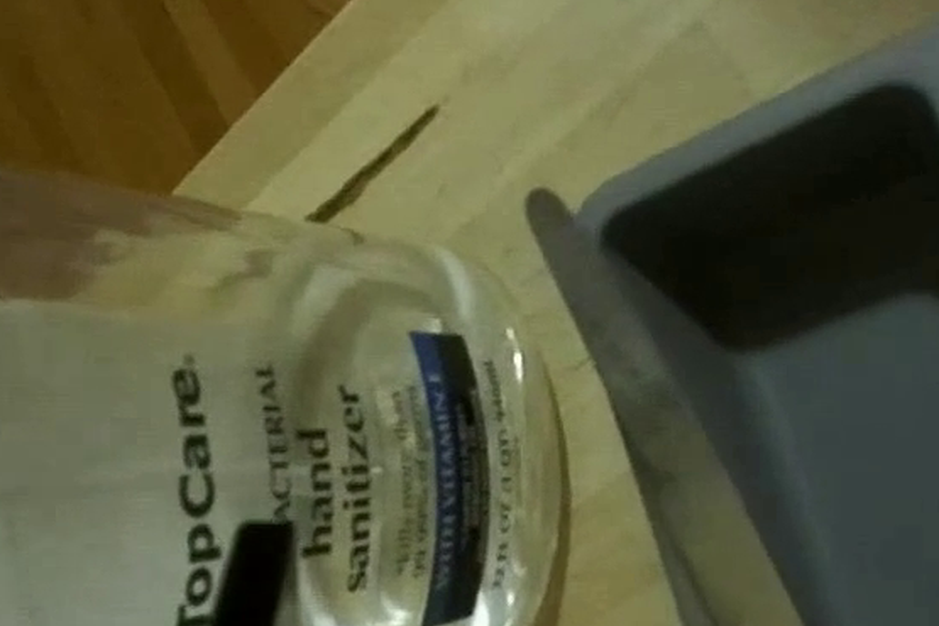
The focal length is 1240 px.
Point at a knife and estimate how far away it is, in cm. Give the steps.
Position in the image: (686, 484)
Endpoints: (667, 537), (740, 498)
Apparent size = √((740 - 667)² + (537 - 498)²) = 83 px
Actual size ≈ 1.4 cm
Depth = focal length × actual size / apparent size = 1240 × 1.4 / 83 = 20.9 cm
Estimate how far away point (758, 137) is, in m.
0.208
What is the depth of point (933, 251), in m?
0.230
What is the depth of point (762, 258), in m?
0.240
